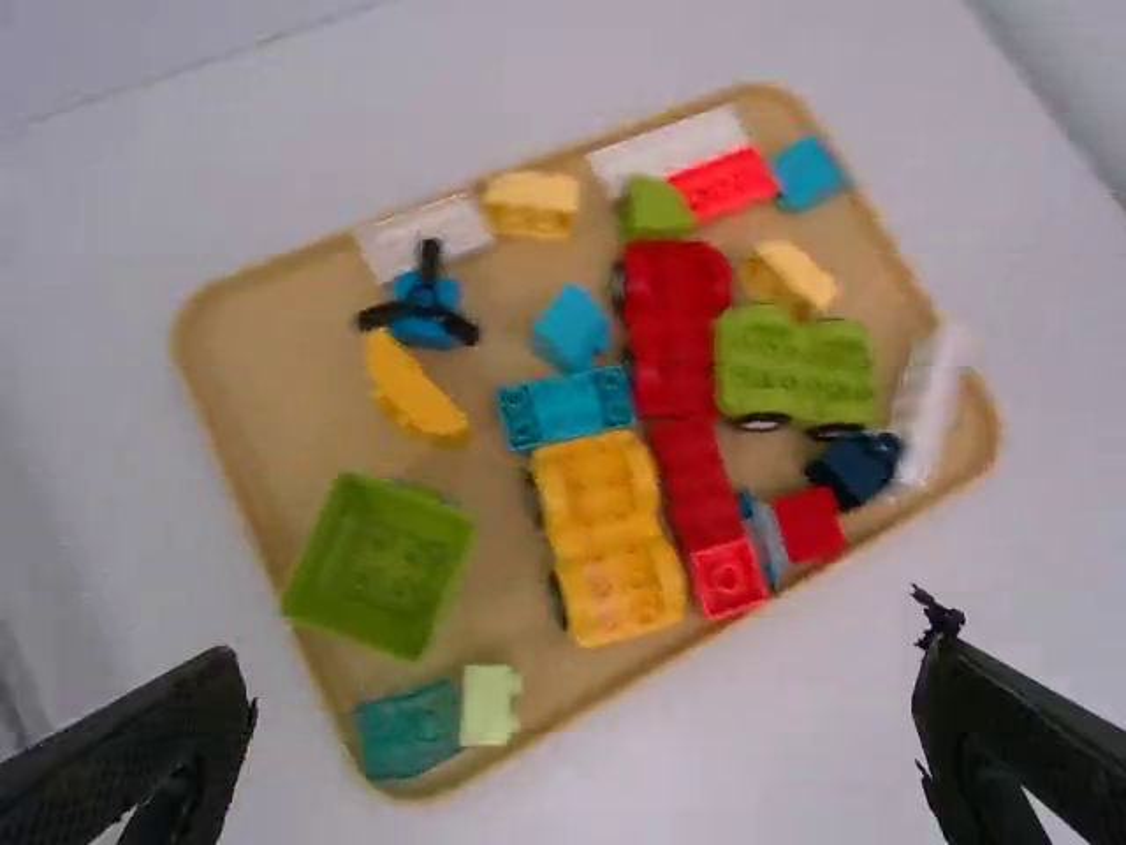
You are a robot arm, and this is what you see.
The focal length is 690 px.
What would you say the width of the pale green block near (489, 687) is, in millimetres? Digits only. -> 21
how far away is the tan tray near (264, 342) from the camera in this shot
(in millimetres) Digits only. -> 342
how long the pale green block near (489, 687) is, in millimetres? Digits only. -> 32
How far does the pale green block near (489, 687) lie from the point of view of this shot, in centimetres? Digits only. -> 28.9
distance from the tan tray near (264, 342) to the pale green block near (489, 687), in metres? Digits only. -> 0.200
